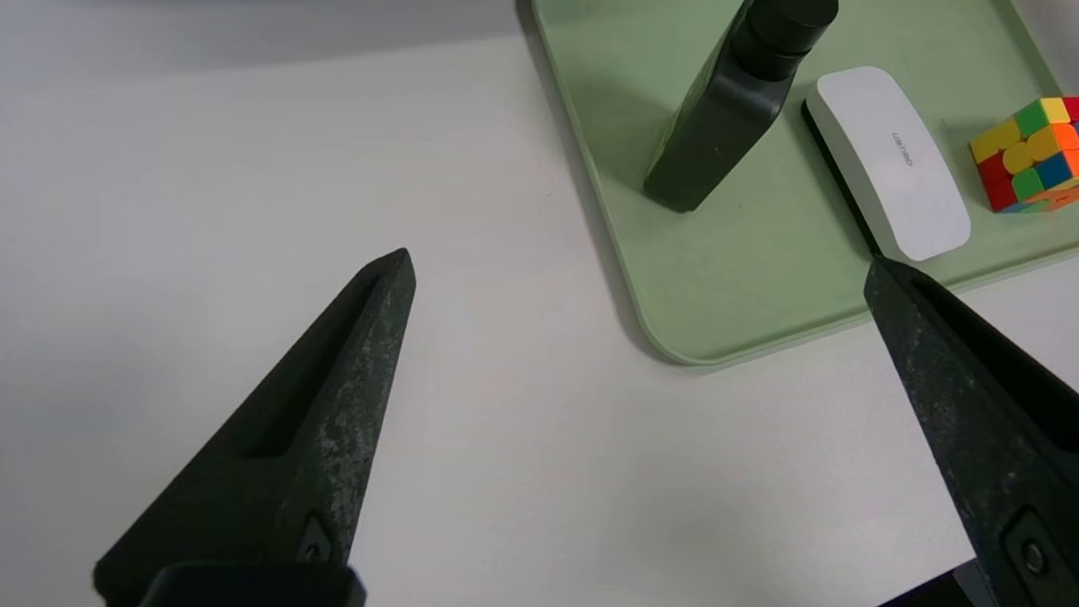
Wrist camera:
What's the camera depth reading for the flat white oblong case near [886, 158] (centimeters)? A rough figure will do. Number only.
36
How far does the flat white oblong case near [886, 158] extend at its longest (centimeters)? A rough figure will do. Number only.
13
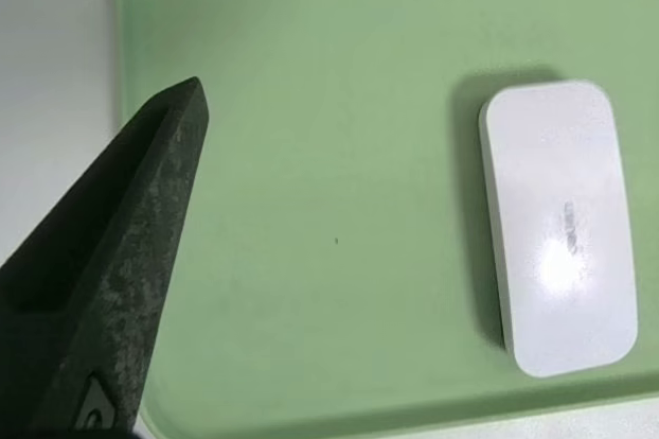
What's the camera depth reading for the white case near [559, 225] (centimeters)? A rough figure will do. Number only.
30
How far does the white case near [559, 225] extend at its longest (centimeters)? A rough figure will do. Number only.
13
